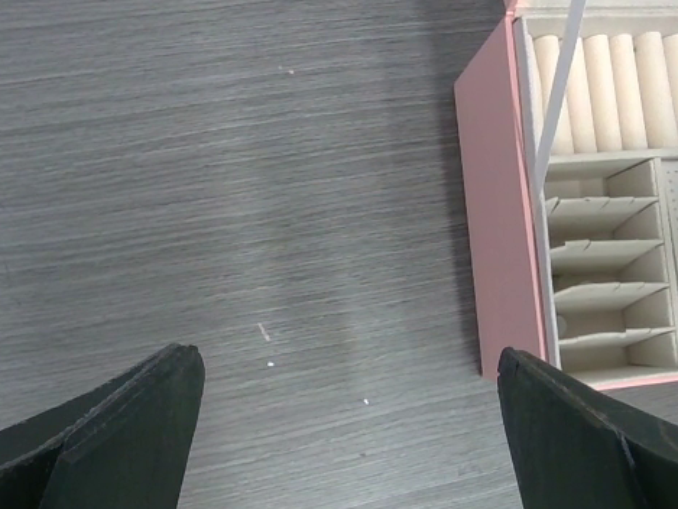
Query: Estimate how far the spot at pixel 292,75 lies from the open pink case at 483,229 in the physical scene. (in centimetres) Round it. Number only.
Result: 14
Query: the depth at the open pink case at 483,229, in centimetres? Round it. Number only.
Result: 30
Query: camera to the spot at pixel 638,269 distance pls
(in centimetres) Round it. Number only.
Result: 27
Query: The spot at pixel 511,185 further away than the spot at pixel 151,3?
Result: no
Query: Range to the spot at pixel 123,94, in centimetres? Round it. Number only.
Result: 31
